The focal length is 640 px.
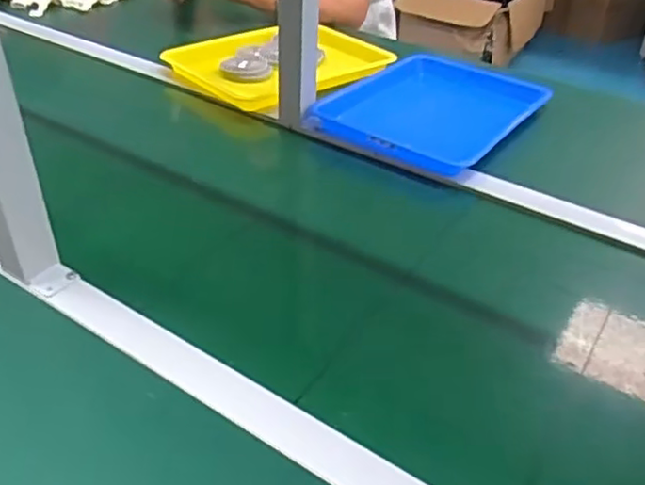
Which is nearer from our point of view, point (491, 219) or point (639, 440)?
point (639, 440)

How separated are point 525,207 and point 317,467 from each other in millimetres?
412

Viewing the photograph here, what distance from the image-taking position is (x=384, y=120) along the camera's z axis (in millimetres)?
888

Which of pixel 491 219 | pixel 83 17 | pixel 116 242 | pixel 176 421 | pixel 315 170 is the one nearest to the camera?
pixel 176 421

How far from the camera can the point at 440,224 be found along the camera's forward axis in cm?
75.9

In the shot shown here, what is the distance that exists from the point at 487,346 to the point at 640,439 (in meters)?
0.147

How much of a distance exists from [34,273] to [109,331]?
4.54 inches

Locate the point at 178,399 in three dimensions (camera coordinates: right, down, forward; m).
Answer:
(-0.114, 0.124, 0.504)

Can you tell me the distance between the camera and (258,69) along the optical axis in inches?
40.29

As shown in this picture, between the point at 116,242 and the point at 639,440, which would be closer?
the point at 639,440

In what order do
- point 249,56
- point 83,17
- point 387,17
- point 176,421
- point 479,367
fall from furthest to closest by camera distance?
point 387,17
point 83,17
point 249,56
point 479,367
point 176,421

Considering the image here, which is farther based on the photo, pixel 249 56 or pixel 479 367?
pixel 249 56

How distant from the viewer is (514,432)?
0.579 meters

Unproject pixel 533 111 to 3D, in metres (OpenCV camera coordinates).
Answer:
(0.304, -0.189, 0.919)

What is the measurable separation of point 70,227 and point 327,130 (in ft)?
1.227

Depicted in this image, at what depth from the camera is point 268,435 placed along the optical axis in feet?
1.597

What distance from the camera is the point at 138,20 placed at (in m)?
1.360

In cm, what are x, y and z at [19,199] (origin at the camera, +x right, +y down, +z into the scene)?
(-27.1, -3.9, 57.1)

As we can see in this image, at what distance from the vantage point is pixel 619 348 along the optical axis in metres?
0.575

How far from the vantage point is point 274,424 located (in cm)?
49.3

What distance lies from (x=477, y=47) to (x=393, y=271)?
208.6 centimetres

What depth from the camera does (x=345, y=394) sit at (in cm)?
62.2

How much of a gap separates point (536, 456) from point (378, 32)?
3.831 ft
